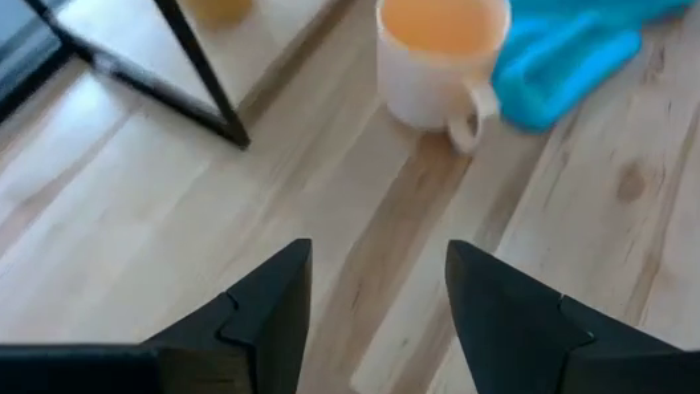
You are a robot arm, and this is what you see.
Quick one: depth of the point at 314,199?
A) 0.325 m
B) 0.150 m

A)

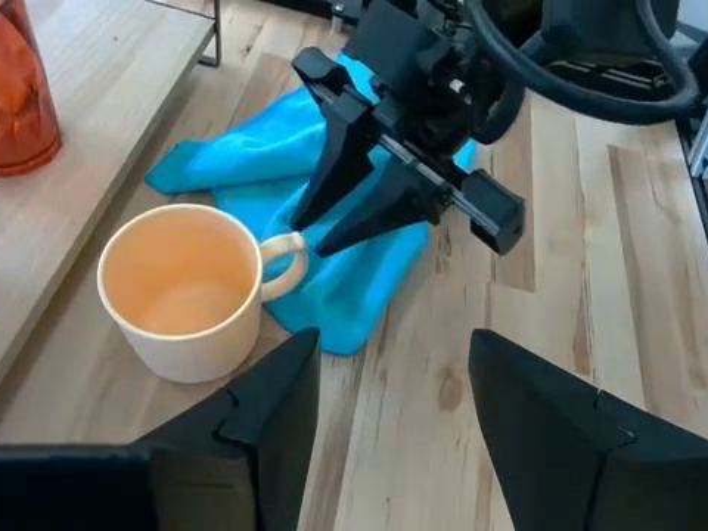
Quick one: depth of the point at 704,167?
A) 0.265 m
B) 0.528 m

B)

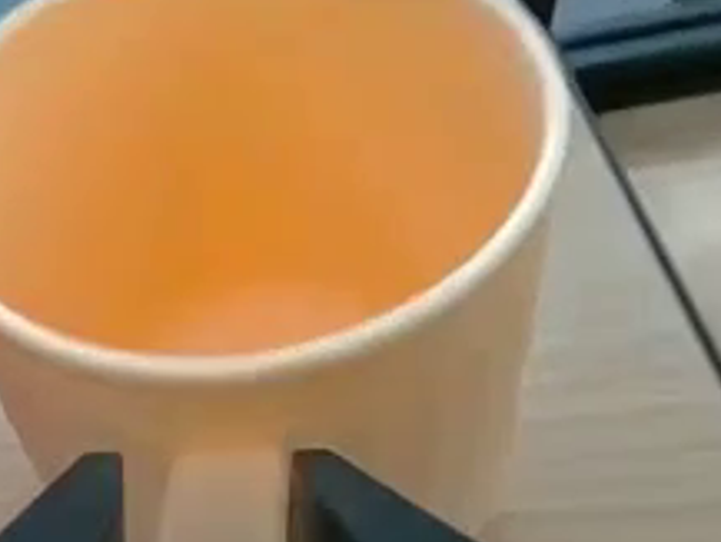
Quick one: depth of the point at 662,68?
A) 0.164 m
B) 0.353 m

B)

